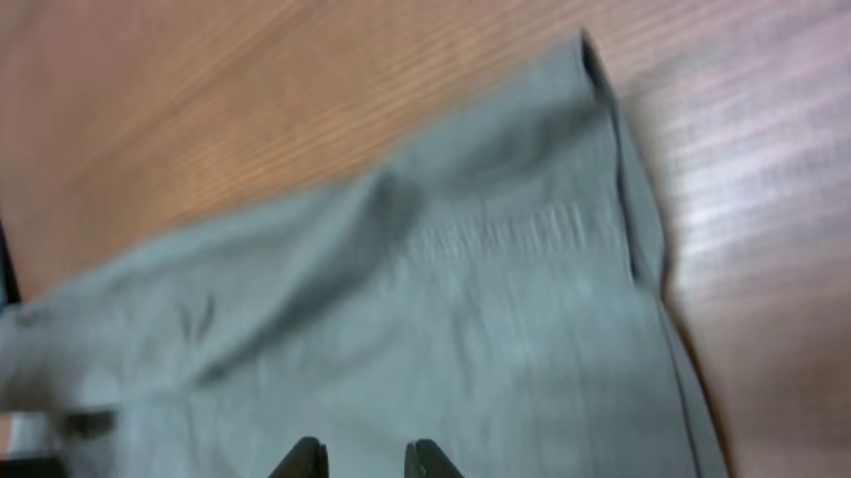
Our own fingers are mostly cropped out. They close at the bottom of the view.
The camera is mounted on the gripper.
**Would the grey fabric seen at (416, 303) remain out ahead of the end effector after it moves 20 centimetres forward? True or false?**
false

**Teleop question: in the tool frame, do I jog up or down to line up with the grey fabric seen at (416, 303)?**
down

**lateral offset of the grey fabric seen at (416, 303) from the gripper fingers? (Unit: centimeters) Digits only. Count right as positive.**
2.1

